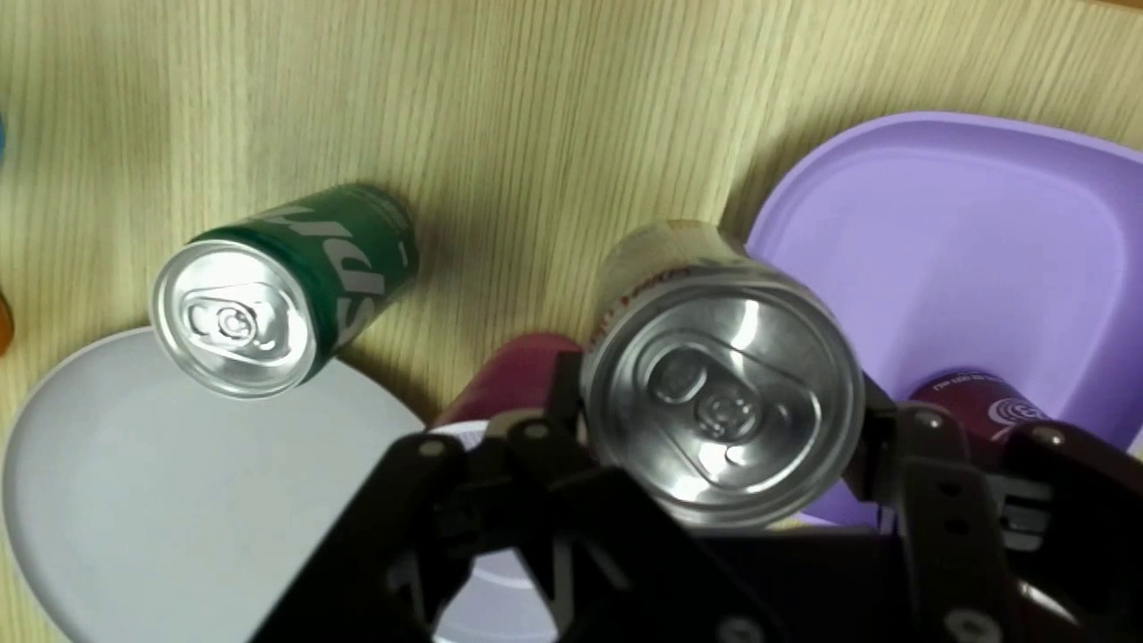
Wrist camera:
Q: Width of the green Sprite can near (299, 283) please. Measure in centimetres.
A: Approx. 5.6cm
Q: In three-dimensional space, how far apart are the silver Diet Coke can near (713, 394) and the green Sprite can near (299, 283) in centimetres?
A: Approx. 13.4cm
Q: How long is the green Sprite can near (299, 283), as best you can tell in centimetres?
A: Approx. 10.4cm
